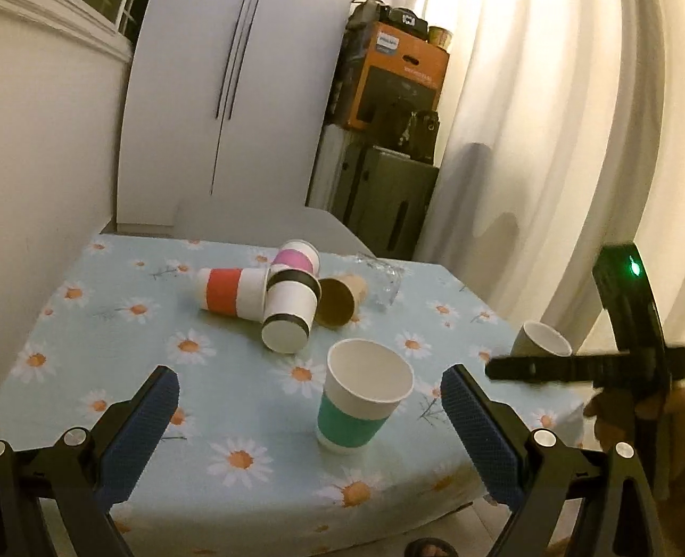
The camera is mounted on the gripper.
Find the depth of the surface at column 453, row 242. Reply in plain English.
Answer:
1249 mm, roughly.
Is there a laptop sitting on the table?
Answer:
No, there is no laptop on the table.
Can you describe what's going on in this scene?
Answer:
A gripper with two dark fingers reaches toward a table covered in a floral cloth, where a white paper cup with a green band stands upright and several other cups lie in a pile behind it. On the right, a hand holds a black device with a small green light. Behind the table are a tall pale cupboard, a stack of boxes and cases, and long light curtains.
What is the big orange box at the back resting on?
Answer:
A dark grey-green case resembling a suitcase
distance camera the surface at column 372, row 498
Reply in plain English.
Answer:
I'd say 242 mm.
Can you tell me which is farther away, the surface at column 195, row 107 or the surface at column 343, row 383? Reply in plain English.
Answer:
It's the surface at column 195, row 107.
From this vantage point, how far off is the counter located at column 140, row 347? Reply in plain English.
Answer:
About 308 mm.
